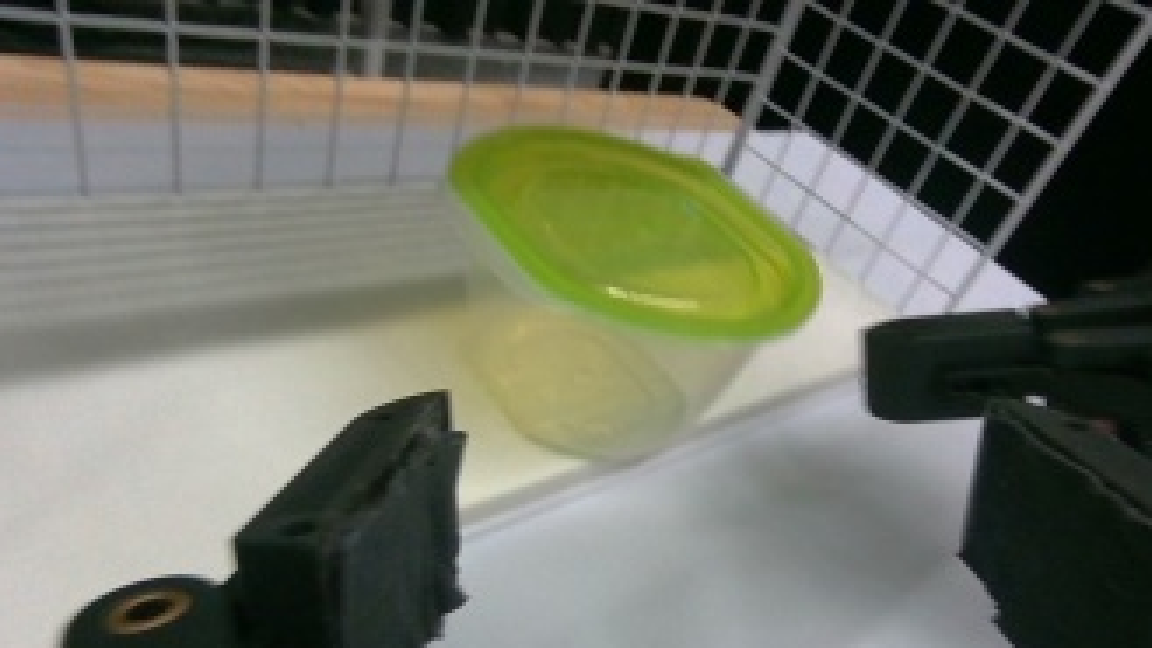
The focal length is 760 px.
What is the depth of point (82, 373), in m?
0.187
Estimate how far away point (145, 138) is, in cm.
27.4
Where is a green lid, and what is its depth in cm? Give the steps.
Position in the image: (632, 232)
Opposite edges: (454, 185), (818, 284)
Span in pixels = sqrt((818 - 454)**2 + (284 - 185)**2) = 377 px
Actual span ~ 10.4 cm
Distance from the camera = focal length * actual span / span in pixels = 760 * 10.4 / 377 = 21.0 cm
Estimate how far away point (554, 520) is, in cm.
22.6
